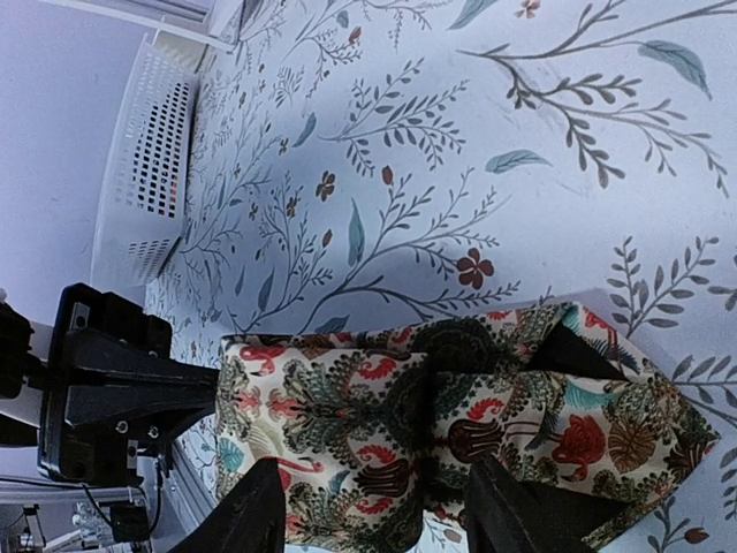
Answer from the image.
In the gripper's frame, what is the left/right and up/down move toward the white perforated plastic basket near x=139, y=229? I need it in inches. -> Go 9.9 in to the left and 1.2 in down.
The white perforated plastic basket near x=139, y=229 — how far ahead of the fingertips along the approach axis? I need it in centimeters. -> Still 30.1 cm.
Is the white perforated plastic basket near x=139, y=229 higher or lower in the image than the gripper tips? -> In the image, the white perforated plastic basket near x=139, y=229 appears higher than the gripper tips.
